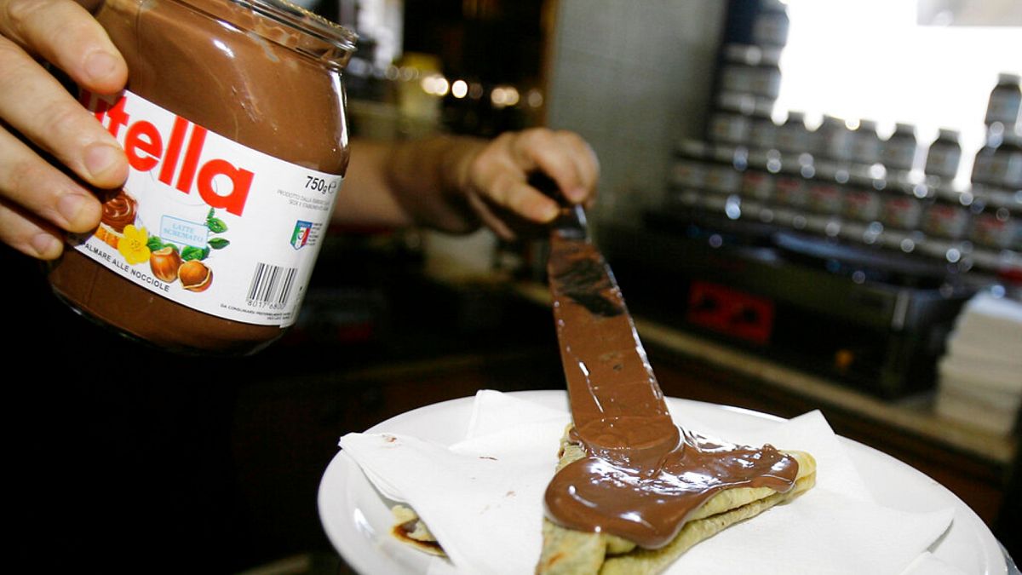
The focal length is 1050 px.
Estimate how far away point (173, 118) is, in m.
0.59
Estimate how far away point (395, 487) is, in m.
0.54
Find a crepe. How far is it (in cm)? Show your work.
Pixel: (618, 548)
Edge pixels: (394, 535), (812, 486)
Size in the image = √((812 - 394)² + (535 - 486)²) = 421 px
Actual size ≈ 21.0 cm
Depth = focal length · actual size / size in the image = 1050 · 21.0 / 421 = 52.4 cm
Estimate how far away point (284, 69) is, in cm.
62.8
